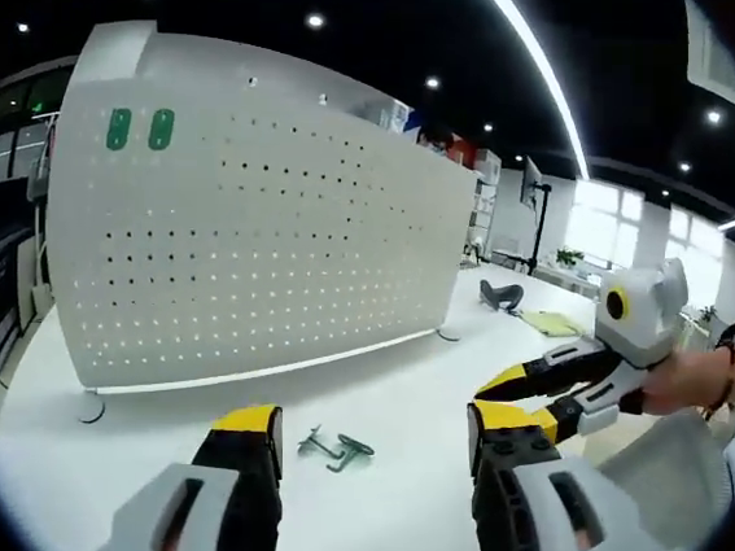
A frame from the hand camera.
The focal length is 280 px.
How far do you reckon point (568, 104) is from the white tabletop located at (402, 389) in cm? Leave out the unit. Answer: 321
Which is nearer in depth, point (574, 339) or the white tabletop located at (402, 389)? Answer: white tabletop located at (402, 389)
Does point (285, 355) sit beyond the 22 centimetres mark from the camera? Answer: yes
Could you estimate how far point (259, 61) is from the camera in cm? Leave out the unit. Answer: 199
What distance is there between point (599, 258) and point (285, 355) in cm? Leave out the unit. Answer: 592
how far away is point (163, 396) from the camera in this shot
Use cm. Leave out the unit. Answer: 25
